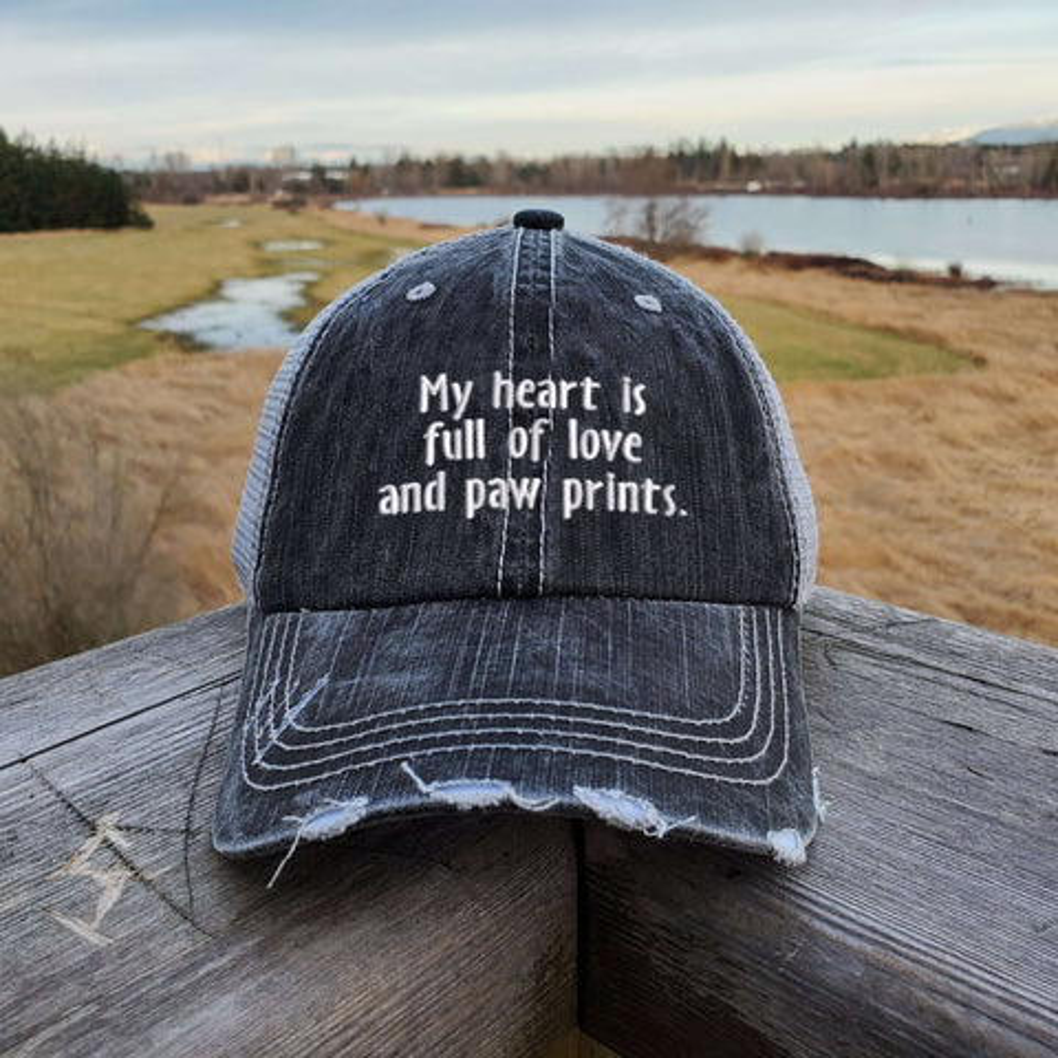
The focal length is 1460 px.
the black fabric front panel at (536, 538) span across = 0.152 m
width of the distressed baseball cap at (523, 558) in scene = 0.182 m
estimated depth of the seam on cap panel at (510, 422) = 0.450 m
